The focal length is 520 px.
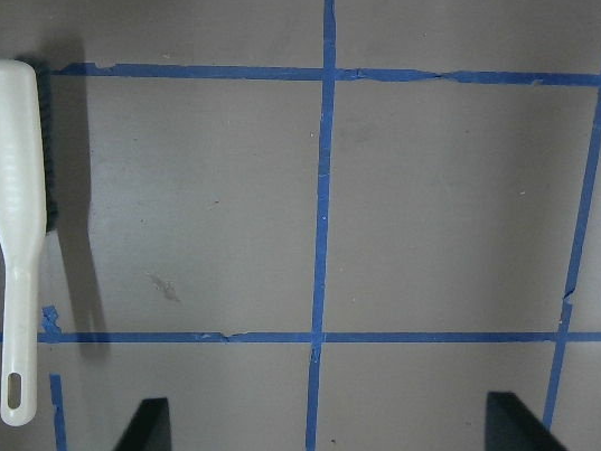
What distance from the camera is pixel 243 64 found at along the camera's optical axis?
423mm

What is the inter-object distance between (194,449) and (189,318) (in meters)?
0.142

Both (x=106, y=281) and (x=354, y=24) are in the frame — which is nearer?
(x=354, y=24)

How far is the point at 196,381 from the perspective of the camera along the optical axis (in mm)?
497

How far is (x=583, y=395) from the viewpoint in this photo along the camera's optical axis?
0.531 meters

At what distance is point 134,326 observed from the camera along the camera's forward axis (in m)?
0.477

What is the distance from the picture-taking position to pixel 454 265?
19.04 inches

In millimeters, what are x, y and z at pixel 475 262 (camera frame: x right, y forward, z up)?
(160, 484, -34)

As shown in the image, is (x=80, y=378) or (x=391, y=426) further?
(x=391, y=426)

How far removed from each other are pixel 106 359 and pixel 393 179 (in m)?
0.312

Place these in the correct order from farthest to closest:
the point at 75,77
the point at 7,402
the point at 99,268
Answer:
1. the point at 99,268
2. the point at 75,77
3. the point at 7,402

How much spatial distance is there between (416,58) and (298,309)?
0.243 meters

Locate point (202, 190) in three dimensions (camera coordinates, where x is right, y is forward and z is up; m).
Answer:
(-0.085, 0.449, 0.030)

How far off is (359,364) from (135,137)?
29.4 cm

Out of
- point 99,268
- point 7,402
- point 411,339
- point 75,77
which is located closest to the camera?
point 7,402

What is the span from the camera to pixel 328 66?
42.9 cm

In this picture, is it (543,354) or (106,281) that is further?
(543,354)

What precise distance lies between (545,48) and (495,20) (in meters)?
0.050

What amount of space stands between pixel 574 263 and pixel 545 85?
0.168 metres

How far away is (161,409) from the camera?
139 millimetres

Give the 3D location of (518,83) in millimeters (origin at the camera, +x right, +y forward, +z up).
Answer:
(184, 444, 120)

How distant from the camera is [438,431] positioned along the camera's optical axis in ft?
1.740

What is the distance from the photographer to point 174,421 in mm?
506
